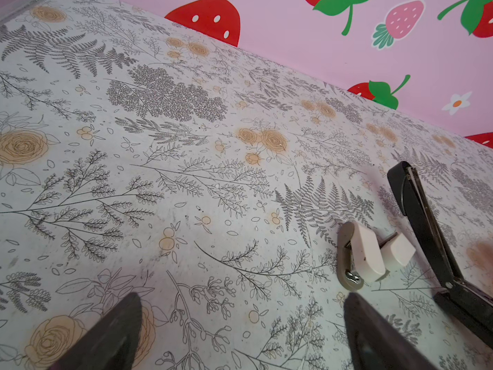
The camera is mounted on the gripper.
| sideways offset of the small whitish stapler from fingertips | Right 4.6 inches |
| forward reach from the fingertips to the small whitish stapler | 3.8 inches |
